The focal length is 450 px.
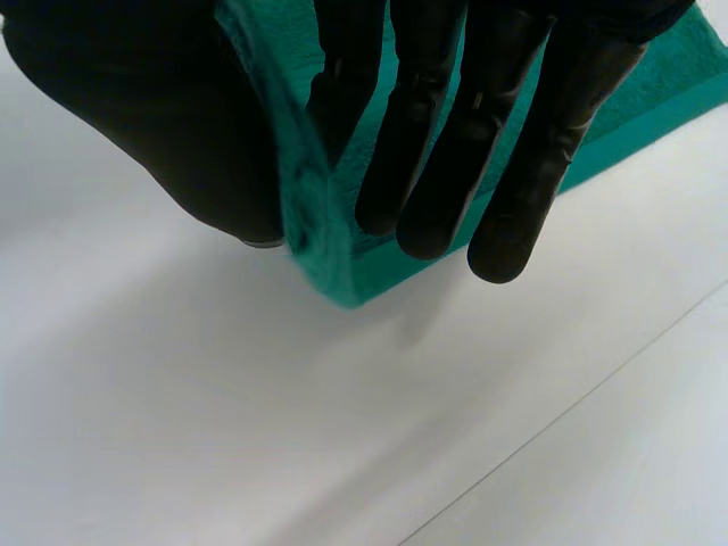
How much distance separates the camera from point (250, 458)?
18.6 centimetres

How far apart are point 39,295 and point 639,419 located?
28.2 centimetres

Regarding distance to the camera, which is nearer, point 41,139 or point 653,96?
point 41,139

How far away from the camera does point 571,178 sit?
237 millimetres

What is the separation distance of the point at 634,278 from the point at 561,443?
0.095 m

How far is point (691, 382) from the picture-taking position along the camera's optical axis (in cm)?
23.2

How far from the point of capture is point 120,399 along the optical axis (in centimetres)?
18.0

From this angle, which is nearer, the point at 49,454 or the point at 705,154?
the point at 49,454

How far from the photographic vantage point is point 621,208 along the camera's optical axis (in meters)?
0.242

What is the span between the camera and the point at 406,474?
197mm

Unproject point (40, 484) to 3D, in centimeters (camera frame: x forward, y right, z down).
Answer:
(17.0, -12.2, 8.2)

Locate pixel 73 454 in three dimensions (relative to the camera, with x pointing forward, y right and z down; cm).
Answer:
(17.4, -11.3, 7.3)

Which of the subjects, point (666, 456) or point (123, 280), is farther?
point (666, 456)

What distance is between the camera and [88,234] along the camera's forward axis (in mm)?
188

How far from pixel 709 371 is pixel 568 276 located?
0.093m

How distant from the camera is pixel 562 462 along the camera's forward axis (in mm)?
212

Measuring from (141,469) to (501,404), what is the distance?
0.159 m

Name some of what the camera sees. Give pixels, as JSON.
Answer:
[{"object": "towel", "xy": [330, 249]}]
